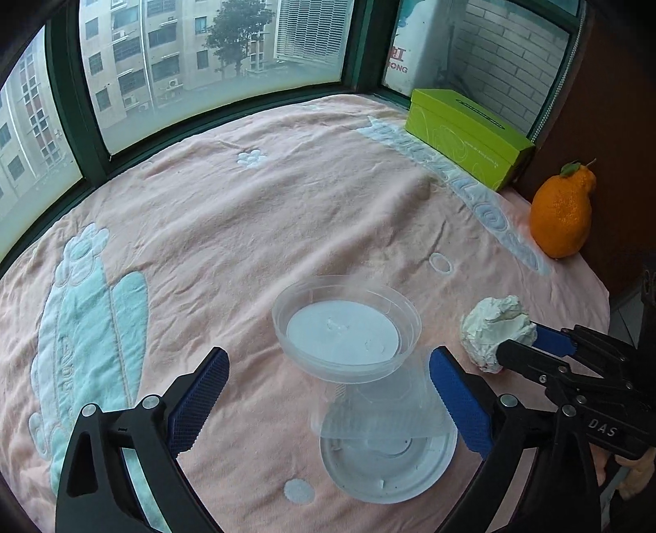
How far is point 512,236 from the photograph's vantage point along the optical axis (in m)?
0.275

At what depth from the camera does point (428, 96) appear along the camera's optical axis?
0.312 metres

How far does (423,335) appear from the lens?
0.190 meters

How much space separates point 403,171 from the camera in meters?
0.309

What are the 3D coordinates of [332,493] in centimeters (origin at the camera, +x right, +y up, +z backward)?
(0.4, -14.3, -12.3)

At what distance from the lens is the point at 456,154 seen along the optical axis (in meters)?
0.338

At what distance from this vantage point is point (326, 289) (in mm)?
202

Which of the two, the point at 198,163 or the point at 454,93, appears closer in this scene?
the point at 198,163

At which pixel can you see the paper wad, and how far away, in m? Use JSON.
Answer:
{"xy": [494, 330], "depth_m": 0.135}

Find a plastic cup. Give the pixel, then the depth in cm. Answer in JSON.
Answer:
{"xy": [349, 328], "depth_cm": 18.2}

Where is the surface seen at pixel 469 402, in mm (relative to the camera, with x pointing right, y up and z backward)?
(51, -44, -72)

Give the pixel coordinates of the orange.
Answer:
(562,213)

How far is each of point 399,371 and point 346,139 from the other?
330 mm

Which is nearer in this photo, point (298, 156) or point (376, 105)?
point (298, 156)

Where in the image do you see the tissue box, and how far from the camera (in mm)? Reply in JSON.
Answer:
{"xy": [468, 135], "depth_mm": 301}

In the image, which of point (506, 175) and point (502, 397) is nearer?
point (502, 397)

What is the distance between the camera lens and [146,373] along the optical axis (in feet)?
0.487

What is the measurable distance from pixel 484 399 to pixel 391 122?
0.489 metres

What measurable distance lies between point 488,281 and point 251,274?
23.3cm

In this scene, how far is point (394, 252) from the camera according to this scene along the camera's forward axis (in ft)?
0.757

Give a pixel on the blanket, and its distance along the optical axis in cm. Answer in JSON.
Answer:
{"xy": [245, 213], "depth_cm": 23.8}

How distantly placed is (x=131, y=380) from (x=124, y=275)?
0.105 meters
